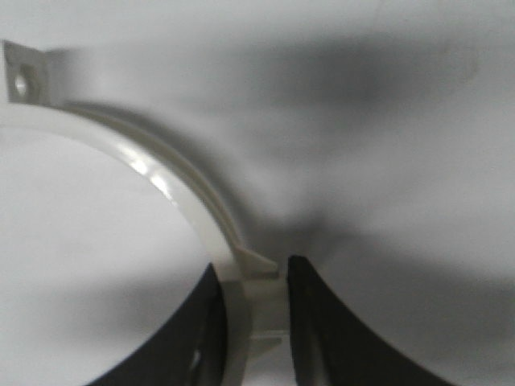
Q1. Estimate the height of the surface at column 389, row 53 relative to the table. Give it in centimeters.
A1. about 0 centimetres

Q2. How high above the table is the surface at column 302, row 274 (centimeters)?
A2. about 3 centimetres

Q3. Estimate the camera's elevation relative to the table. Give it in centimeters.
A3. about 12 centimetres

